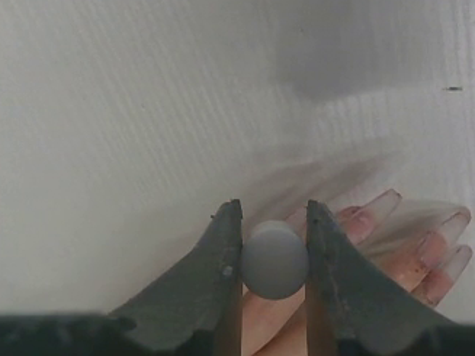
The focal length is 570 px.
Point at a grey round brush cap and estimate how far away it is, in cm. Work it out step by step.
Pixel: (273, 259)
Endpoints: (274, 221), (274, 300)
Apparent span = 300 - 221 = 79 px
Real span ≈ 1.8 cm
Depth = focal length × real span / apparent span = 570 × 1.8 / 79 = 13.0 cm
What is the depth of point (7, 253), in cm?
24.7
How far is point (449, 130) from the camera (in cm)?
17.4
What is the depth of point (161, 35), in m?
0.17
